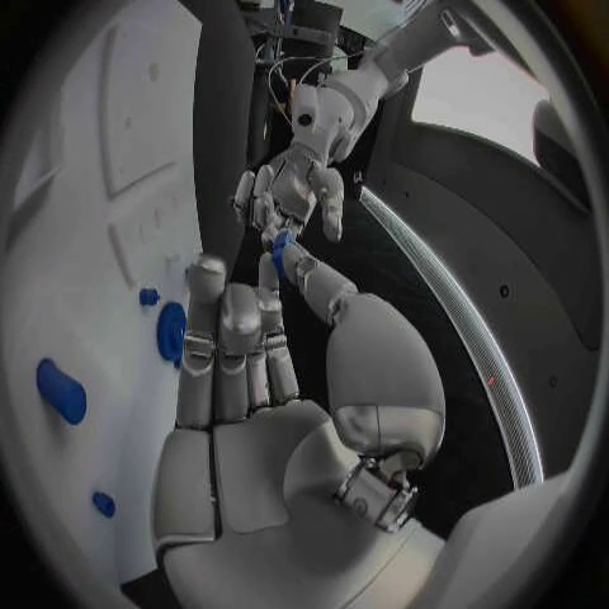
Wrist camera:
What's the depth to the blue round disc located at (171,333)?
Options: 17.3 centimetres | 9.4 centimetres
17.3 centimetres
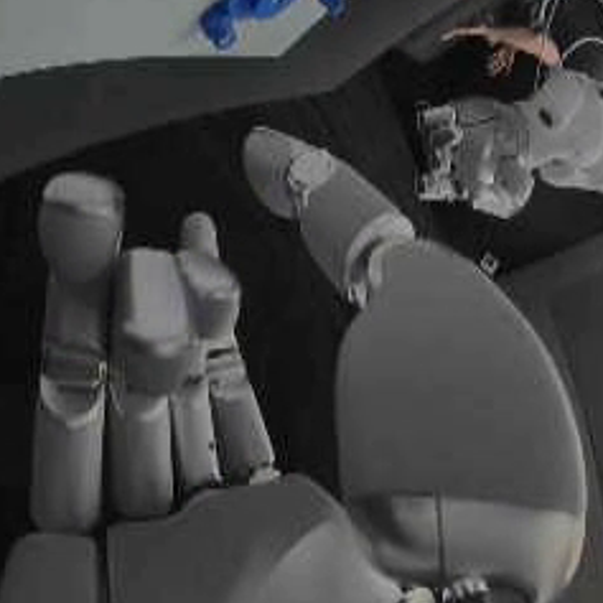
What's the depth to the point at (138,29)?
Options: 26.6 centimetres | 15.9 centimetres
15.9 centimetres
